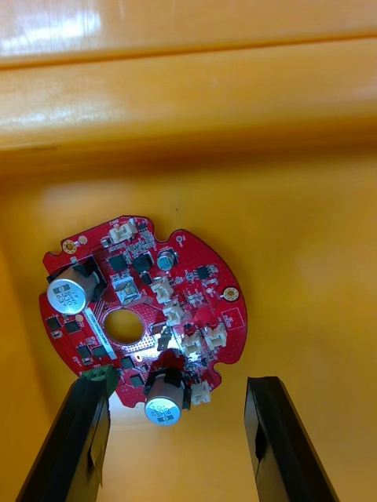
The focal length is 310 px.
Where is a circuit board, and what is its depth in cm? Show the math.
Location: (141, 314)
Edge pixels: (50, 251), (229, 364)
Size in the image = √((229 - 50)² + (364 - 251)²) = 212 px
Physical size ≈ 9.3 cm
Depth = focal length · physical size / size in the image = 310 · 9.3 / 212 = 13.6 cm
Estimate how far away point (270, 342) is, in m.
0.15
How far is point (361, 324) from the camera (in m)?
0.15
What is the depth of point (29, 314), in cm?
14.3
